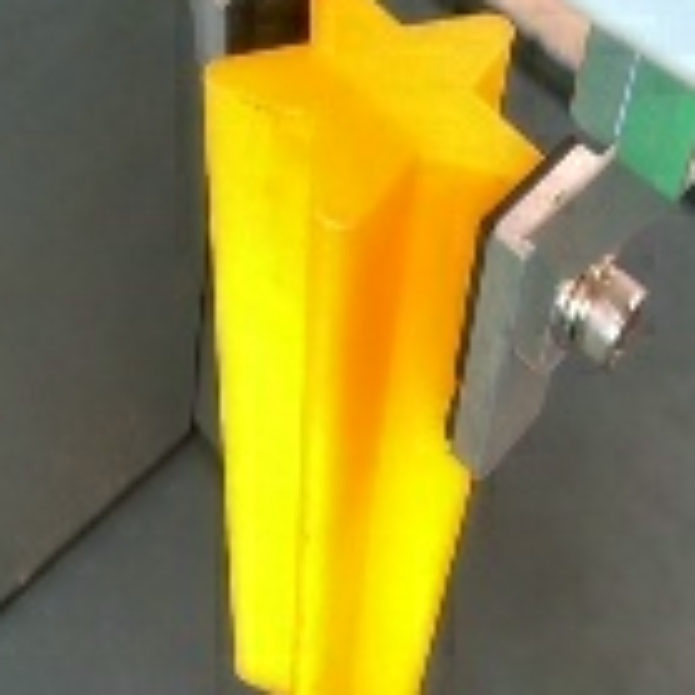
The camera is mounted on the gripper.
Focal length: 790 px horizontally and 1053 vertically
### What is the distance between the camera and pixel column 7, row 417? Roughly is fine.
about 36 centimetres

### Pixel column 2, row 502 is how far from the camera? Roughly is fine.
about 36 centimetres

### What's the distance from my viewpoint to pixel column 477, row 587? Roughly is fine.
about 34 centimetres

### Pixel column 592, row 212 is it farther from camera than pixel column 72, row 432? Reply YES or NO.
NO

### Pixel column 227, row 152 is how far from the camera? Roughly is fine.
about 14 centimetres

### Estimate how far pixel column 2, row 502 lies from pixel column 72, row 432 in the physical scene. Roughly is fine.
about 4 centimetres

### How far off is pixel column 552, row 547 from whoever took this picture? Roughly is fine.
about 33 centimetres

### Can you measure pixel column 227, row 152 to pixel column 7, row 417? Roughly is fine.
about 27 centimetres

